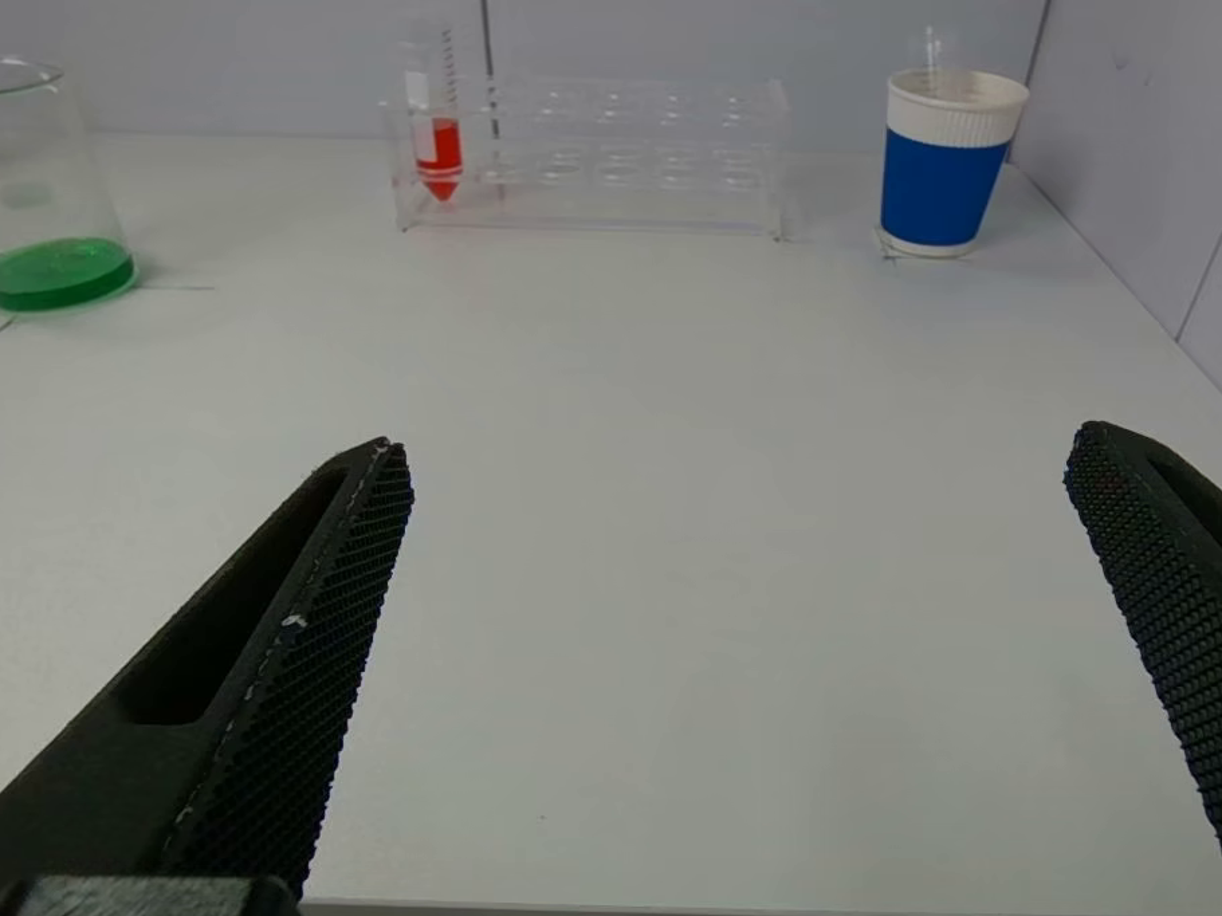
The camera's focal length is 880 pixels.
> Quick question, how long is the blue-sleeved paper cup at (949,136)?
approximately 9.0 cm
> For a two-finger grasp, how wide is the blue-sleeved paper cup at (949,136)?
approximately 6.2 cm
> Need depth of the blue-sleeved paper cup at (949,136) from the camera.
approximately 47.0 cm
